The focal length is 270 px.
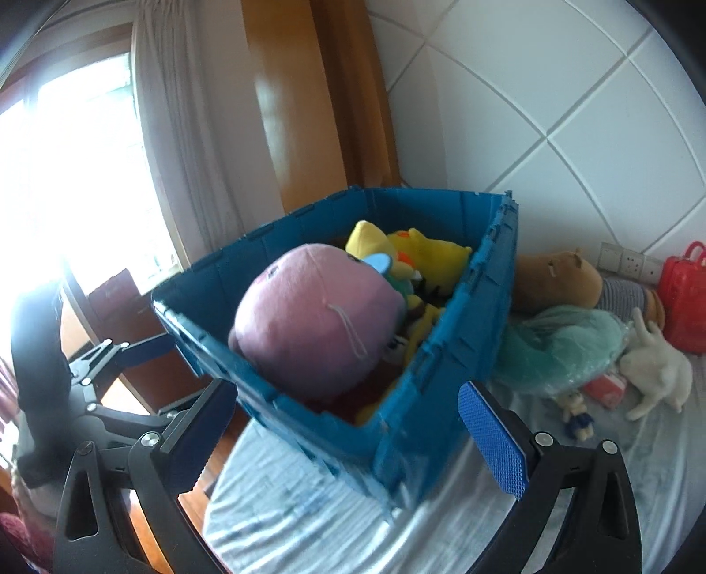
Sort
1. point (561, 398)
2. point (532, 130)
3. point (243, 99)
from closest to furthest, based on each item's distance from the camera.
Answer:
point (561, 398) < point (532, 130) < point (243, 99)

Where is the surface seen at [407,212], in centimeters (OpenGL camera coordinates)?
(14.7, 21.7, -63.1)

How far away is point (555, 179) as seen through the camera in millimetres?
500

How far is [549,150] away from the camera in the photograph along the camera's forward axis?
0.47 m

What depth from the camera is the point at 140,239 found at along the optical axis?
1.12 meters

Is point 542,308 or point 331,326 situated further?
point 542,308

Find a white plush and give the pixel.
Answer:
[658, 371]

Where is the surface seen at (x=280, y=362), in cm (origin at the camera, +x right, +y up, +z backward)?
(-5.5, -5.1, -22.1)

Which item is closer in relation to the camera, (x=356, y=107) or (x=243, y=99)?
(x=356, y=107)

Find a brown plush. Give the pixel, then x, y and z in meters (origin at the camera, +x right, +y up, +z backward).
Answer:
[556,283], at (0.463, 0.041, -0.474)

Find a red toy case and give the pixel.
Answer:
(684, 300)

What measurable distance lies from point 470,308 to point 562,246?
0.65 metres

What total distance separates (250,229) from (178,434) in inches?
55.98

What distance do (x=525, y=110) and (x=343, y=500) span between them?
2.963 ft

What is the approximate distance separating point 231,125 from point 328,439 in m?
1.40

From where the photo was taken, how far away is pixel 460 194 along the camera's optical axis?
53.1 centimetres

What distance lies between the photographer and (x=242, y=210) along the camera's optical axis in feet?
4.29

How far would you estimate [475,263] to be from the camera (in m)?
0.23

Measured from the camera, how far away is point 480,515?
0.26 meters

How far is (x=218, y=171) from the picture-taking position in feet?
3.93

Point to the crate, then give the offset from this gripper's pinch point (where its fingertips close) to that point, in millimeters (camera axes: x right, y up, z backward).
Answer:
(424, 406), offset (41, -20, -8)
